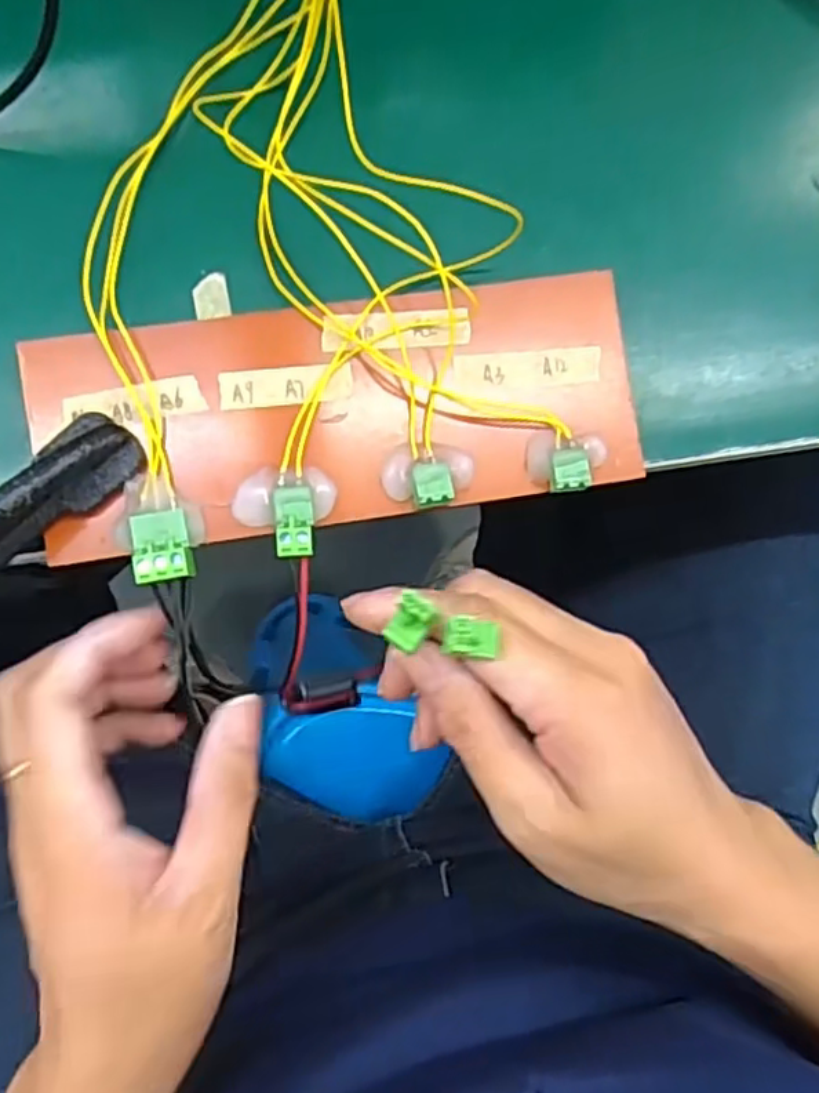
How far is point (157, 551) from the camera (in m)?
0.253
